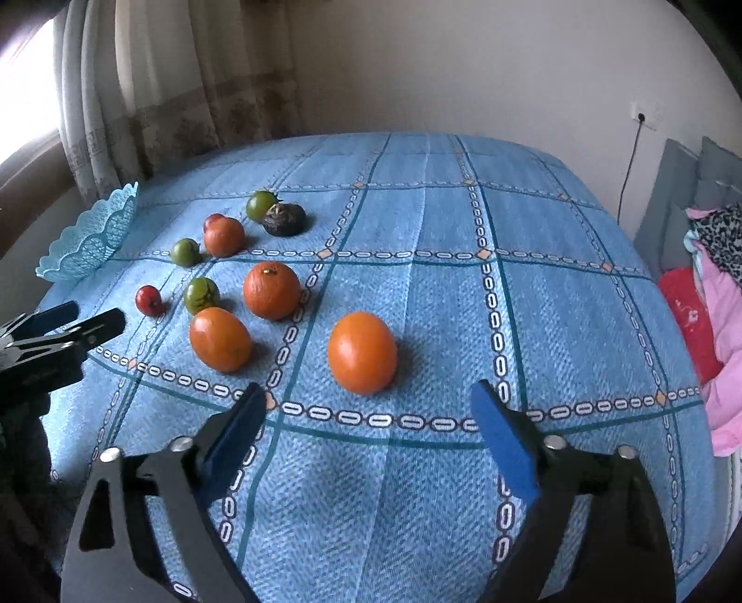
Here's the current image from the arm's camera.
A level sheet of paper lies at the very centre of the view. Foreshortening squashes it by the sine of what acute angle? 47°
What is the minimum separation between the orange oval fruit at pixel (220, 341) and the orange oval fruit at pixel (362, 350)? 2 inches
